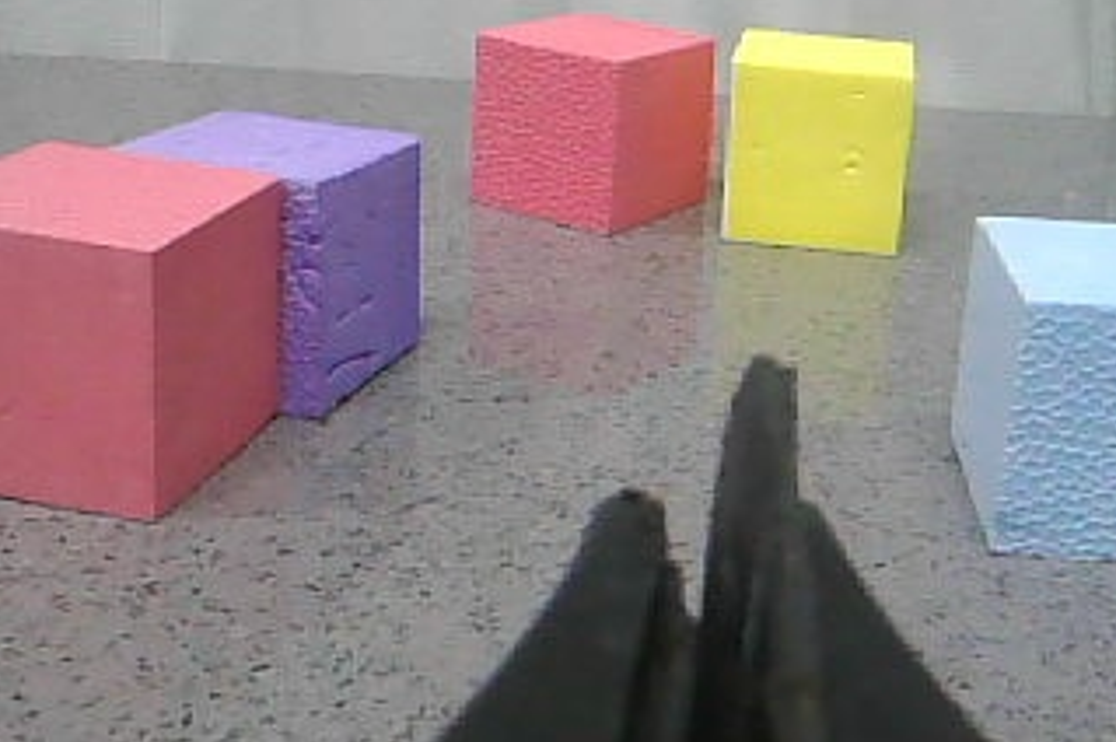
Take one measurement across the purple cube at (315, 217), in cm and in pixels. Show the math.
Actual size ~ 7.4 cm
Opposite edges: (252, 114), (398, 354)
Apparent size = sqrt((398 - 252)**2 + (354 - 114)**2) = 281 px
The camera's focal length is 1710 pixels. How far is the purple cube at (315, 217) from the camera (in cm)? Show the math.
Depth = focal length * actual size / apparent size = 1710 * 7.4 / 281 = 45.0 cm
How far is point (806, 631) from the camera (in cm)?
9.2
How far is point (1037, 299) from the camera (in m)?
0.358
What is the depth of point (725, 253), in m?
0.566
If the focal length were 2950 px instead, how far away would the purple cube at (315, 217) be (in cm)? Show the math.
Depth = focal length * actual size / apparent size = 2950 * 7.4 / 281 = 77.7 cm
